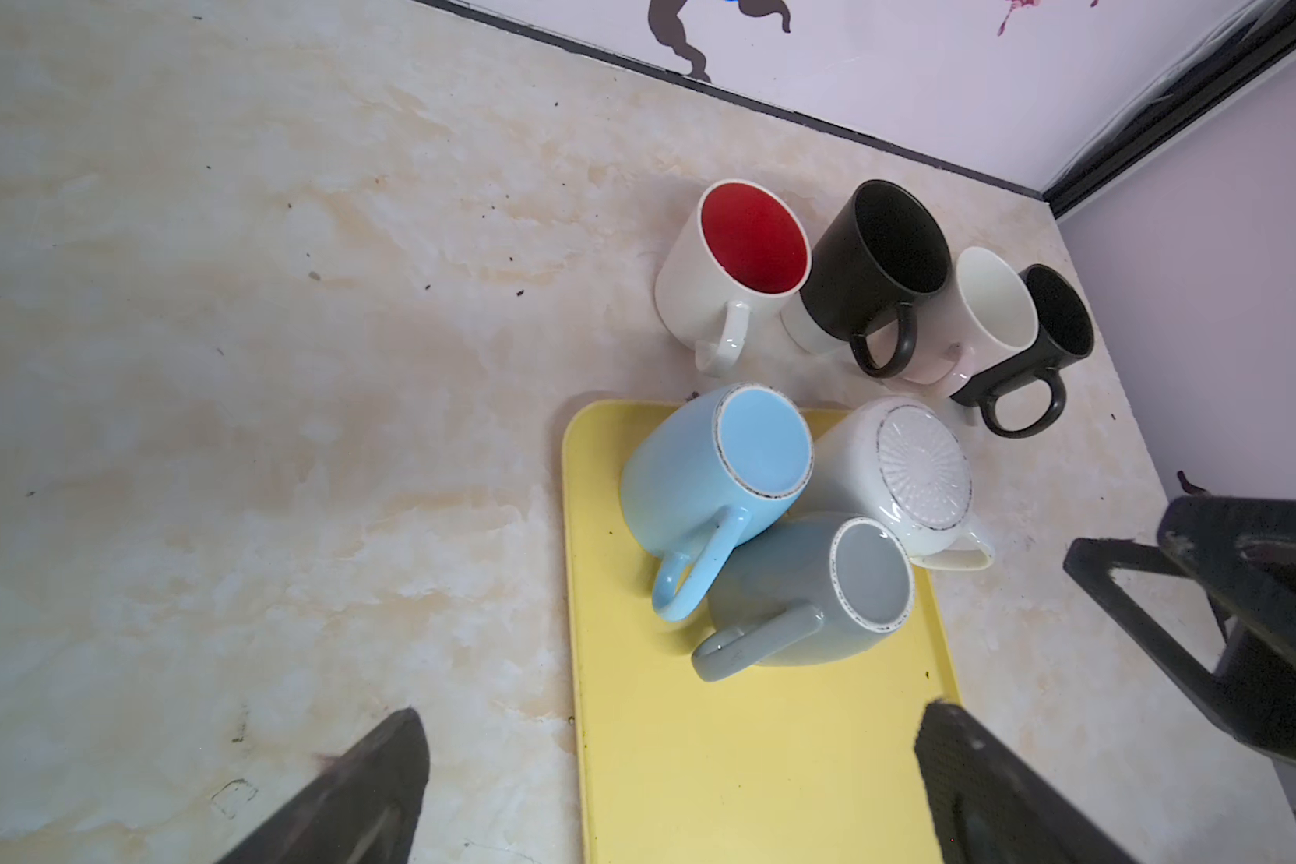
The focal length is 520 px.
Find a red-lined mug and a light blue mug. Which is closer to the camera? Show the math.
Red-lined mug: pixel (733, 294), depth ~ 32.1 cm
Light blue mug: pixel (717, 472), depth ~ 24.4 cm
Compare the depths: 24.4 < 32.1
Closer: light blue mug
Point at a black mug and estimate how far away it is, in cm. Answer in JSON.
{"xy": [893, 245], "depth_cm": 40.5}
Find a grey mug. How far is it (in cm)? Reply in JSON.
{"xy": [811, 595], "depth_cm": 25.0}
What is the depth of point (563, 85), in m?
0.421
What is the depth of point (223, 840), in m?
0.214
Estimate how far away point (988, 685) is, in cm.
39.5
